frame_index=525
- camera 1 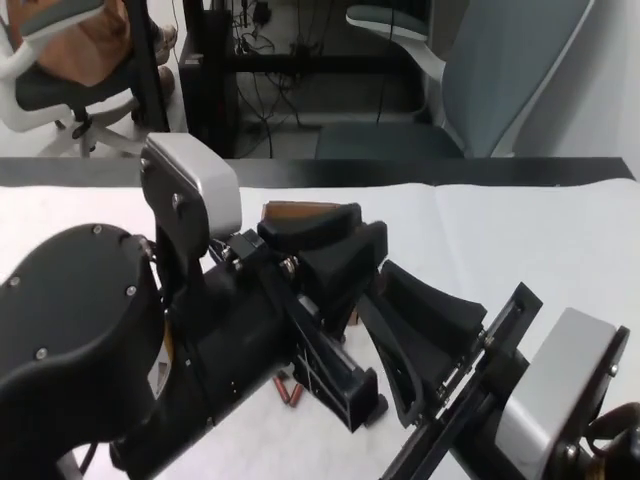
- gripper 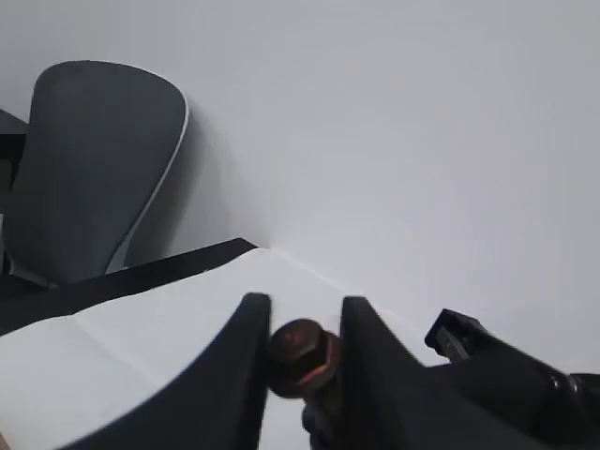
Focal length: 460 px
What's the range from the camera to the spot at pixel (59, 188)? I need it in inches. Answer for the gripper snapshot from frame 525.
Approx. 39.1 in
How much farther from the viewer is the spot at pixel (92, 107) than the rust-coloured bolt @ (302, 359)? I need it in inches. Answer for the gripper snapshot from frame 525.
Approx. 34.1 in
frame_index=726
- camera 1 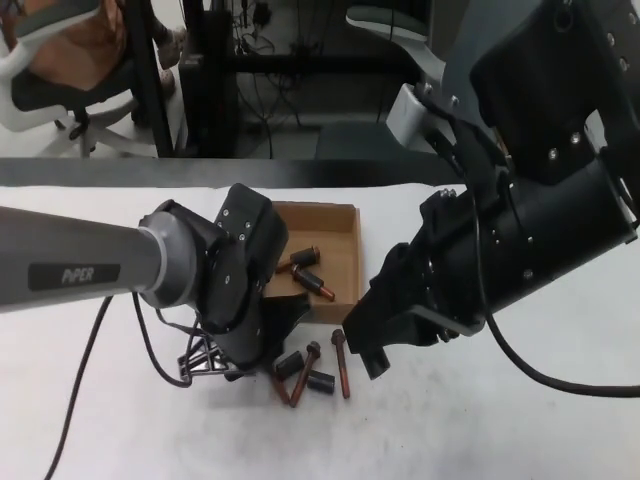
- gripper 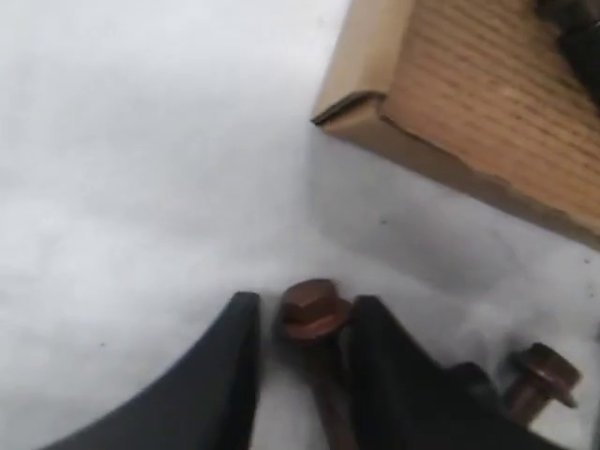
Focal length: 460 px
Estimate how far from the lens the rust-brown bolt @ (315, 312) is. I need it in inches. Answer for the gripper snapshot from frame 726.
Approx. 4.2 in
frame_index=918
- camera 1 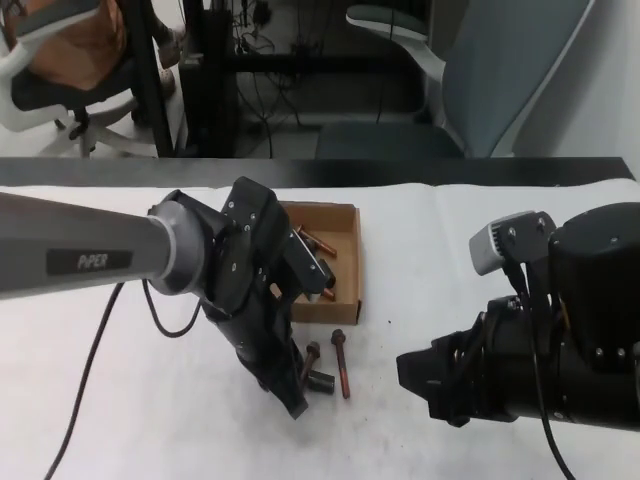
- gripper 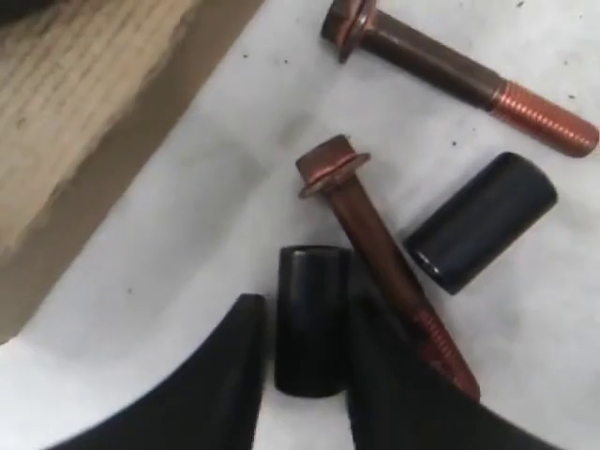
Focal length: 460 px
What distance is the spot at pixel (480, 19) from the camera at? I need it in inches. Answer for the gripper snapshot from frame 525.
Approx. 23.7 in
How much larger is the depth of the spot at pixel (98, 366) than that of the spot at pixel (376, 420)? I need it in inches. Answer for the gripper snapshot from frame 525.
Approx. 16.6 in
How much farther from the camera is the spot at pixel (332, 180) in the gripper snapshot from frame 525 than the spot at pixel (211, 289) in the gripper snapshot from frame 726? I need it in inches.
25.3 in
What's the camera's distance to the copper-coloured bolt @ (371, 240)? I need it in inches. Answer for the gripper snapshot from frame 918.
Approx. 4.5 in
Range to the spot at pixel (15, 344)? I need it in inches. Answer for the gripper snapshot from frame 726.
Approx. 4.3 in
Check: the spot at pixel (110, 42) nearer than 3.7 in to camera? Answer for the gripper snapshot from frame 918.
No
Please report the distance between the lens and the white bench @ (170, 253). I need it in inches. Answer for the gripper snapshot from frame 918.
Approx. 5.0 in
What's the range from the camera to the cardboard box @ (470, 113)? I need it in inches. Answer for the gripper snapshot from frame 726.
Approx. 5.4 in
